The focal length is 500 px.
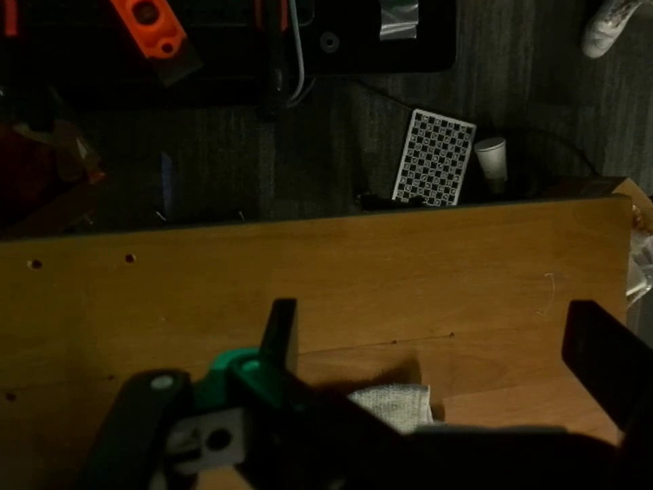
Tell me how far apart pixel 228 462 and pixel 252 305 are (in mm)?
394

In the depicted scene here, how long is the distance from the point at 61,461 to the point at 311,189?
97.6 centimetres

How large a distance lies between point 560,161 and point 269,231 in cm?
130.4

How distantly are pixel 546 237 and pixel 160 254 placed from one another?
16.34 inches

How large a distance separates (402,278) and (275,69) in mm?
245

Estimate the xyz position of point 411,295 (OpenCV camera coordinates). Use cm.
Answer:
(9.2, 5.4, 53.9)

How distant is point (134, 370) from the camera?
0.496 meters

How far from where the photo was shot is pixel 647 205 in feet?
4.140

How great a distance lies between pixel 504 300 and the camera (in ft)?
1.848

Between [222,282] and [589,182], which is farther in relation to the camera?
[589,182]

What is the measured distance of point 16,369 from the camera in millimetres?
475

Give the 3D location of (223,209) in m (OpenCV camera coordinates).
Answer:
(-0.274, -0.095, 1.339)

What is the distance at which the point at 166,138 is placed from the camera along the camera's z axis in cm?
127.7

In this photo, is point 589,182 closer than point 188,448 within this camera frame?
No

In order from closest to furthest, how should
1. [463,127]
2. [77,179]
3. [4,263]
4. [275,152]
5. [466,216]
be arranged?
[4,263], [466,216], [77,179], [275,152], [463,127]

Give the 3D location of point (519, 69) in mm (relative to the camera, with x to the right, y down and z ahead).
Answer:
(562, -511, 1446)

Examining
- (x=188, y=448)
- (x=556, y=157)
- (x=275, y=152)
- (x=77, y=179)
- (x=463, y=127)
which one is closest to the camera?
(x=188, y=448)

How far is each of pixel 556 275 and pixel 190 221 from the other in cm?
98.6

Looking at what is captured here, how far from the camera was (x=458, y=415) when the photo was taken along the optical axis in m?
0.579

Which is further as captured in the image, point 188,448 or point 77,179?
point 77,179

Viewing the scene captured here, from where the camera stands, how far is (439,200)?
4.776ft

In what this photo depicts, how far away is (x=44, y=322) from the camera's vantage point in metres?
0.472

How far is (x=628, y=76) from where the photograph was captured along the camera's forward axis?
1514 mm
